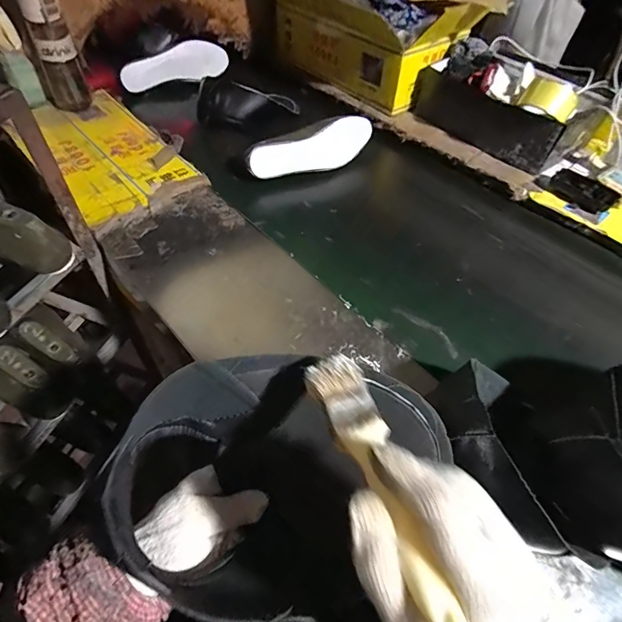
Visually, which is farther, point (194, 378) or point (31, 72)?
point (31, 72)

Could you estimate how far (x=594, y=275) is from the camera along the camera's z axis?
669 mm

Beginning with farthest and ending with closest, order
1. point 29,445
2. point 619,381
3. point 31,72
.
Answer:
point 31,72, point 29,445, point 619,381

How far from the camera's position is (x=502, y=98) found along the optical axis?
0.76 metres

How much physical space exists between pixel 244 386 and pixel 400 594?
0.18 m

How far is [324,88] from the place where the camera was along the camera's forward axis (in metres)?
1.01

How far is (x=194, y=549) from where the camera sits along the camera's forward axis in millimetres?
308

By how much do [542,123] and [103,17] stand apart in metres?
0.91

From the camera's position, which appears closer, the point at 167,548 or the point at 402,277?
the point at 167,548

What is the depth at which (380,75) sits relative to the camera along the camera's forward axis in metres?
0.88

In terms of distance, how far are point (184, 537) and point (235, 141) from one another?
836 millimetres

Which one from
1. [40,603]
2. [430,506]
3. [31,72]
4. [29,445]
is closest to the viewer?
[430,506]

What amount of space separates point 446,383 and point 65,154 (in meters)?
0.78

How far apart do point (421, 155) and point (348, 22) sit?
371 mm

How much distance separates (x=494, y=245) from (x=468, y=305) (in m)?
0.15

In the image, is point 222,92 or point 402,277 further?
point 222,92

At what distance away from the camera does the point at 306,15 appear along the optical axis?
968mm

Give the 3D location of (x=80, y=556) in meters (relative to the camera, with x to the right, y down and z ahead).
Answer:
(-0.179, 0.190, 0.294)

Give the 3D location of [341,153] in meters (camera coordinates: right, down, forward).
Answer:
(0.061, -0.320, 0.816)

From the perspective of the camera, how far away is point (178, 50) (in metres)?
0.98

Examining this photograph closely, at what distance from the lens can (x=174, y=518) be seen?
311 mm

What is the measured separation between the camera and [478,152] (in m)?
0.85

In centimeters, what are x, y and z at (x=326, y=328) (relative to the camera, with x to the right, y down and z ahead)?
(2.0, 2.5, 54.5)
